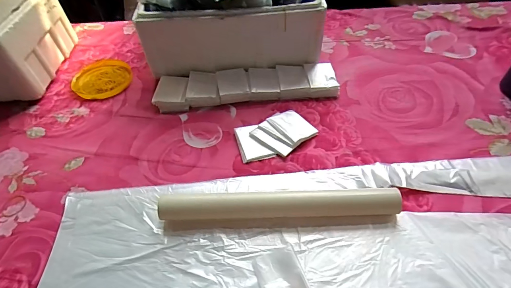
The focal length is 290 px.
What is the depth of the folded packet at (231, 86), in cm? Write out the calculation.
Opposite edges: (230, 69), (236, 102)
True span ≈ 7.5 cm
Span in the image = √((236 − 230)² + (102 − 69)²) = 34 px
Depth = focal length × true span / span in the image = 290 × 7.5 / 34 = 64.0 cm
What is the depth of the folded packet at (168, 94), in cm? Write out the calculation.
Opposite edges: (151, 102), (187, 102)
True span ≈ 7.9 cm
Span in the image = 187 − 151 = 36 px
Depth = focal length × true span / span in the image = 290 × 7.9 / 36 = 63.6 cm
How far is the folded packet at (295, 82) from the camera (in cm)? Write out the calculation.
Opposite edges: (279, 82), (308, 82)
True span ≈ 6.6 cm
Span in the image = 308 − 279 = 29 px
Depth = focal length × true span / span in the image = 290 × 6.6 / 29 = 66.0 cm
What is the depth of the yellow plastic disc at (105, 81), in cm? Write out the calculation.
Opposite edges: (70, 88), (132, 71)
True span ≈ 15.4 cm
Span in the image = √((132 − 70)² + (88 − 71)²) = 64 px
Depth = focal length × true span / span in the image = 290 × 15.4 / 64 = 69.8 cm
